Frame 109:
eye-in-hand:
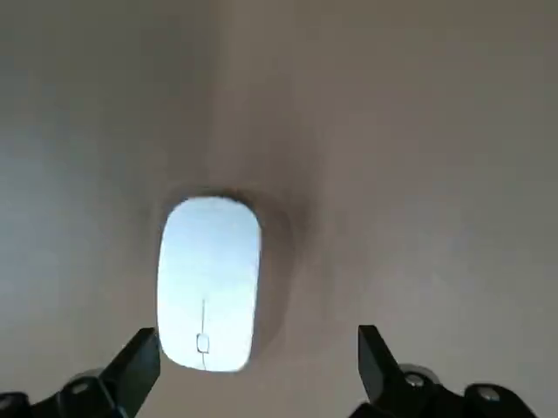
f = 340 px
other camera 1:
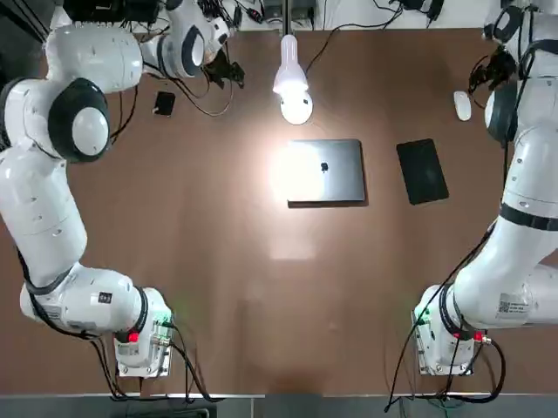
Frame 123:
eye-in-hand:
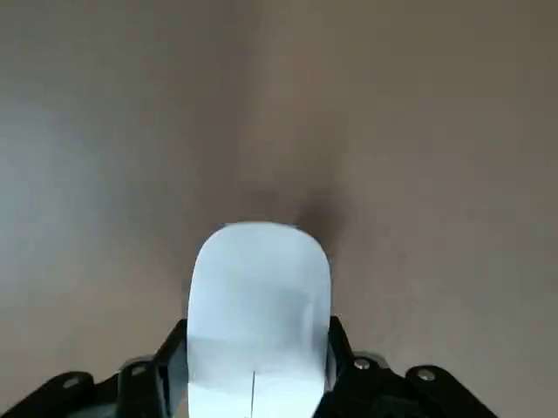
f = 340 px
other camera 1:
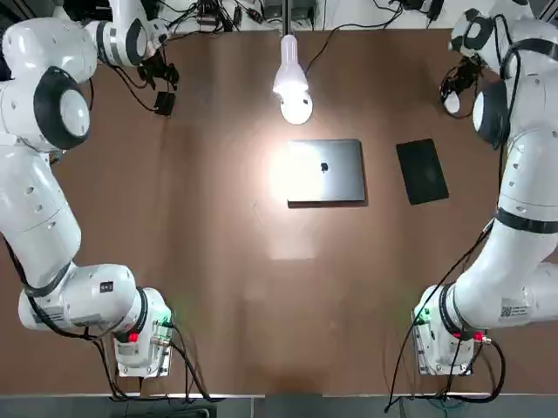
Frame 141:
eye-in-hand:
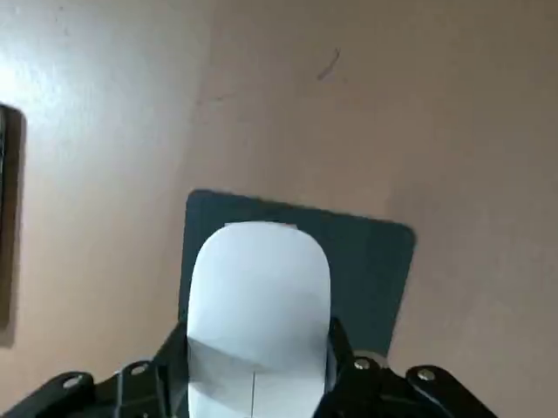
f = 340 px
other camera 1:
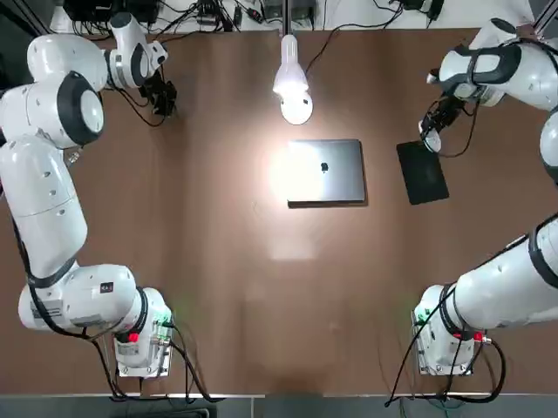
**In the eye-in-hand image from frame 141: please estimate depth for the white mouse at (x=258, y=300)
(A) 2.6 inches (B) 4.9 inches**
B

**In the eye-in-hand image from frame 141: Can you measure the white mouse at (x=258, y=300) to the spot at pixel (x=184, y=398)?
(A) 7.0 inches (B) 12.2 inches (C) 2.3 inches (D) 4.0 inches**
C

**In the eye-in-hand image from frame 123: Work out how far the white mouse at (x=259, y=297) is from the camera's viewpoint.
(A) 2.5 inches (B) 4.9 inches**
B

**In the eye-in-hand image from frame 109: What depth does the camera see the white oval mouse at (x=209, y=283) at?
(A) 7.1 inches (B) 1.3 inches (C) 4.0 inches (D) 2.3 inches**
A

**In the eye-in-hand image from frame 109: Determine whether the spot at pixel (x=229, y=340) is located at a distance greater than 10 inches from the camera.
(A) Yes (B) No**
B

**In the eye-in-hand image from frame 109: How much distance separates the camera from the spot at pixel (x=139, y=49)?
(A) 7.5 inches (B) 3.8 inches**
A

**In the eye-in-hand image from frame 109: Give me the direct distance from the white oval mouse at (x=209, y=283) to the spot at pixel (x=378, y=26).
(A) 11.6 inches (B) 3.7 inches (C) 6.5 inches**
C

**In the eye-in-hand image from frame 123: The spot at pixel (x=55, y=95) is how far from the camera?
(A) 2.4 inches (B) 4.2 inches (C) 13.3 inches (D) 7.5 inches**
D

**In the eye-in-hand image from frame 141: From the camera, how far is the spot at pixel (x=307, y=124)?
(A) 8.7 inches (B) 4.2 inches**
A

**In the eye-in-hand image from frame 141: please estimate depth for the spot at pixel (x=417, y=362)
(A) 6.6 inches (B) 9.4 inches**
B

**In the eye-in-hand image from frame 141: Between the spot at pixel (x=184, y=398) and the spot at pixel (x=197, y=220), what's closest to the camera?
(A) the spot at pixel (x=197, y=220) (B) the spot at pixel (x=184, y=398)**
B

